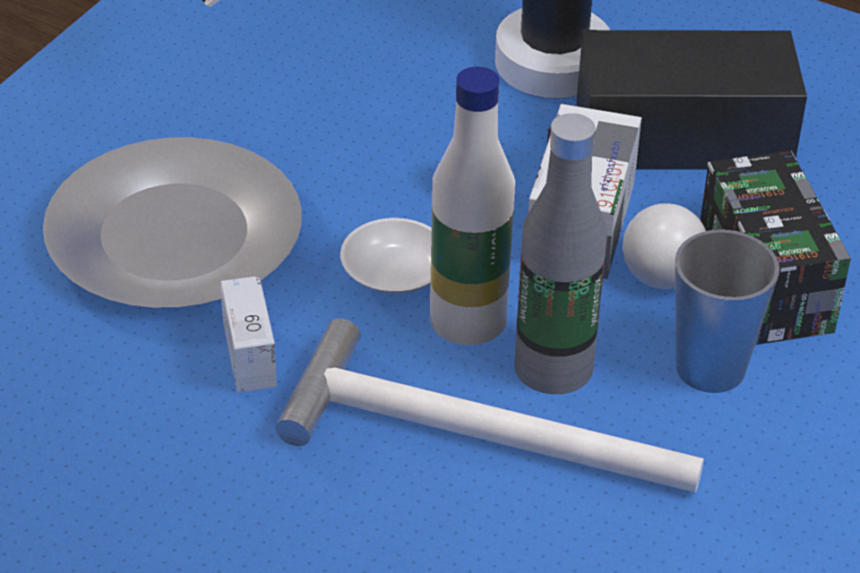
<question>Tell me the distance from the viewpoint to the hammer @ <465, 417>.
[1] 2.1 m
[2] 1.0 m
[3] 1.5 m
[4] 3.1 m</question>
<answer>[3] 1.5 m</answer>
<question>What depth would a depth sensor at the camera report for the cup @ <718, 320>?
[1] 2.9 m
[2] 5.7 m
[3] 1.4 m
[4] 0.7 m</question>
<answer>[3] 1.4 m</answer>
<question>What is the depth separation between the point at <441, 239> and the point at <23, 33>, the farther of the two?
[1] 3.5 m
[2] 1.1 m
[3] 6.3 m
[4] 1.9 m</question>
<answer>[4] 1.9 m</answer>
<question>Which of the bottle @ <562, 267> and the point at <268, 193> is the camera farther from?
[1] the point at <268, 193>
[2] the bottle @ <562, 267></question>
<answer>[1] the point at <268, 193></answer>
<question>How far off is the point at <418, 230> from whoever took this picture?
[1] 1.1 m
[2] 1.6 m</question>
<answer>[2] 1.6 m</answer>
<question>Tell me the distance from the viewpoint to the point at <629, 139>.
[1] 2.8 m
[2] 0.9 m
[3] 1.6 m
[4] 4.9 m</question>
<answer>[3] 1.6 m</answer>
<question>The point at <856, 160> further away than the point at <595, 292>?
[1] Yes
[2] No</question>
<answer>[1] Yes</answer>
